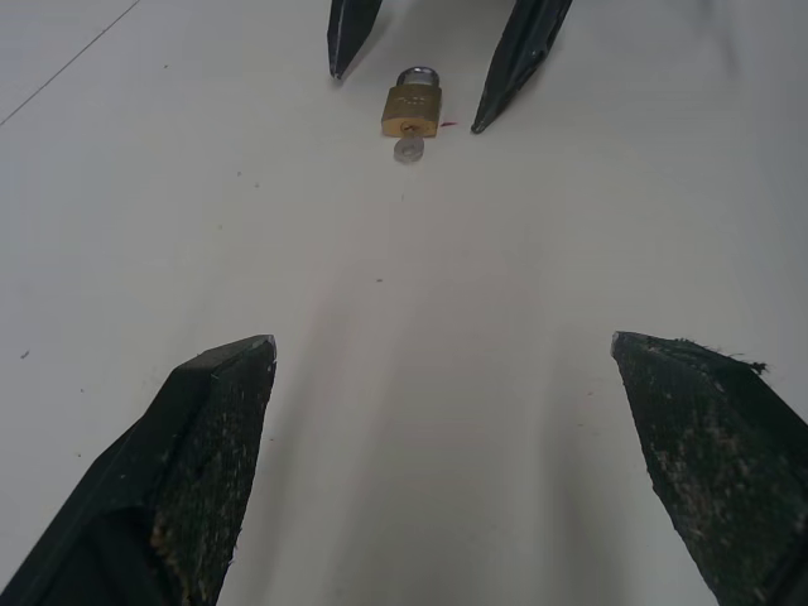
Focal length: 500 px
<question>width of the padlock, in inches? Answer in JSON.</question>
<answer>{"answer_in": 0.9}</answer>
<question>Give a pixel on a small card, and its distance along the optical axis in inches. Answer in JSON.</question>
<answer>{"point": null, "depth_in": null}</answer>
